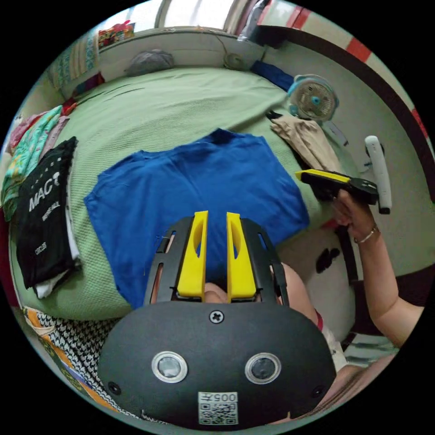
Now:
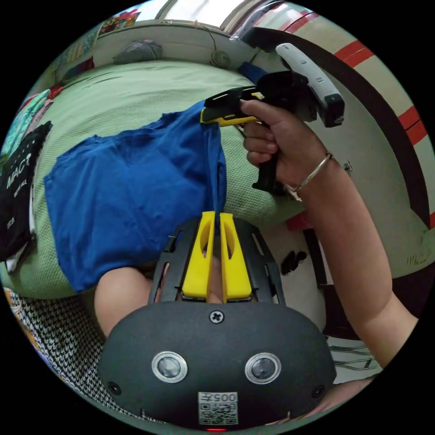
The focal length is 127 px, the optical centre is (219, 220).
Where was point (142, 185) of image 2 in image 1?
[212, 202]
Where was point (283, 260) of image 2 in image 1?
[318, 258]
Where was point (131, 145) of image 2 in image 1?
[188, 160]
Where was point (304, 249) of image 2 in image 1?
[337, 246]
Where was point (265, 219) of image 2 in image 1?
[314, 224]
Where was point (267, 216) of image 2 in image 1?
[316, 221]
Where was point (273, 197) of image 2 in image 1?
[320, 203]
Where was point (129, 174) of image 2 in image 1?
[195, 192]
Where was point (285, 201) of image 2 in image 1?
[328, 205]
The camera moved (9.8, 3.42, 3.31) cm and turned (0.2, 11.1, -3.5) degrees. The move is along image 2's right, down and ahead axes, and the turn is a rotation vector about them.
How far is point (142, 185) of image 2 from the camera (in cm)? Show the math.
Match in image 1: (212, 202)
Lens distortion: too large to triangulate
Depth by eye ≈ 23.6 cm
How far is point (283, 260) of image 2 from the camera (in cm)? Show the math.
Match in image 1: (318, 258)
Lens distortion: too large to triangulate
Depth by eye ≈ 105.5 cm
